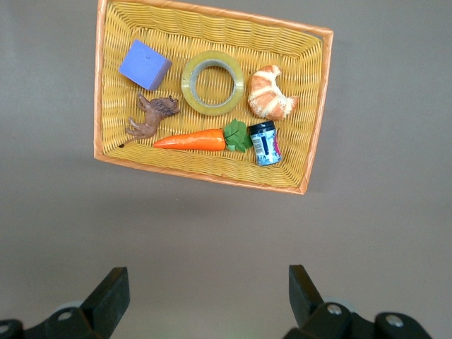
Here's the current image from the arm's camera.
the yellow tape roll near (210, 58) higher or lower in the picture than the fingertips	Higher.
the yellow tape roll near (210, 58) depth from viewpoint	46.9 centimetres.
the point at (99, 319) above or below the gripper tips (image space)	Below.
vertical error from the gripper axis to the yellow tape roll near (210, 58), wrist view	Up by 21.6 centimetres.
